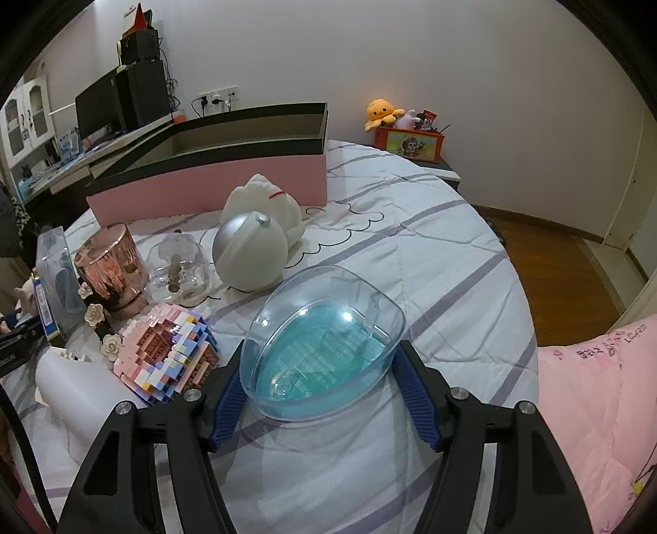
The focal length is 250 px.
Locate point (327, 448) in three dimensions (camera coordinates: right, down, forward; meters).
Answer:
(0.001, 0.065, 0.083)

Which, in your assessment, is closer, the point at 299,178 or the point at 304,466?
the point at 304,466

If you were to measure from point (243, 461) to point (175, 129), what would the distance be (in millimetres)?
475

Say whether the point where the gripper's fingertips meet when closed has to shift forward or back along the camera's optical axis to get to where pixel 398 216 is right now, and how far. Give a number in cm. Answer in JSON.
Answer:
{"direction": "forward", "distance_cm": 5.9}

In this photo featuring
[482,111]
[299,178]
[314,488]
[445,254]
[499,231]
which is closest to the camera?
[314,488]

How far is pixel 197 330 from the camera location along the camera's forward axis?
0.335 feet

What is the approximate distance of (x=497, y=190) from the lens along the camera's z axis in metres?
1.320

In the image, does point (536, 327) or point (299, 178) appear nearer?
point (299, 178)

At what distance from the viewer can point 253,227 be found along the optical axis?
0.121 m

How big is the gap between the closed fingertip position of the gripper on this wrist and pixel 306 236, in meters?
0.082

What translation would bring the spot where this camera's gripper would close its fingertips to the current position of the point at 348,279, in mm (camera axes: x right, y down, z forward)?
(12, -38, 5)

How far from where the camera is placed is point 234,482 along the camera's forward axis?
71 millimetres

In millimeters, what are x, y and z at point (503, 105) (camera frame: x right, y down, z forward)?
(1025, -1002, 895)

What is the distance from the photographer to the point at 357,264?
0.501ft

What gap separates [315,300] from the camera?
0.416ft

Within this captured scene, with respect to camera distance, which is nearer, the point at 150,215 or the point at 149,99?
the point at 150,215

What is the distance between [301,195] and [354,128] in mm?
1219

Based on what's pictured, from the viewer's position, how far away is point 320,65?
0.899m

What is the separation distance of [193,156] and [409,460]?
241 millimetres

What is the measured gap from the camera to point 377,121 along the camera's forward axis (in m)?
0.975

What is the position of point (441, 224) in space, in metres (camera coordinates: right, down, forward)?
(0.093, -0.044, 0.181)

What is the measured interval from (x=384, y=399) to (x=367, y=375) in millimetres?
14

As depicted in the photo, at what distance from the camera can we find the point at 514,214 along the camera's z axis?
4.632 feet

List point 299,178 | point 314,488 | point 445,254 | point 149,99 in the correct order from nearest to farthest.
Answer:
point 314,488 → point 445,254 → point 299,178 → point 149,99

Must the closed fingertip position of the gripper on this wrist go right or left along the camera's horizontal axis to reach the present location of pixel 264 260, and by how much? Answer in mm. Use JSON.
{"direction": "left", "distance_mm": 31}

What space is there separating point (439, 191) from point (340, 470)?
24.3 centimetres

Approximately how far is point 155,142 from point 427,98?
128.7 cm
